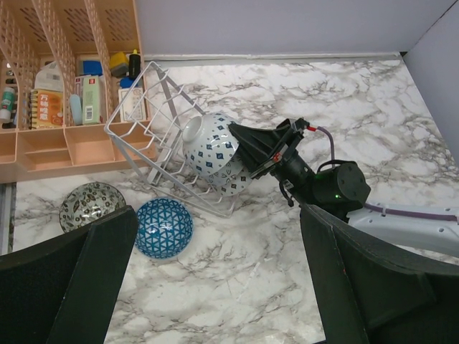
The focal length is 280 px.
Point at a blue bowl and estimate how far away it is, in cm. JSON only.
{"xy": [165, 233], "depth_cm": 52.9}
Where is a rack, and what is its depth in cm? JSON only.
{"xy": [67, 32], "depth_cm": 62.4}
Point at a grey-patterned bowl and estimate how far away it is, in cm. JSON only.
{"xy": [95, 200], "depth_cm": 56.4}
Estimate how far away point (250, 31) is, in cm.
74.2
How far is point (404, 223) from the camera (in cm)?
39.4
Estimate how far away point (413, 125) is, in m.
0.824
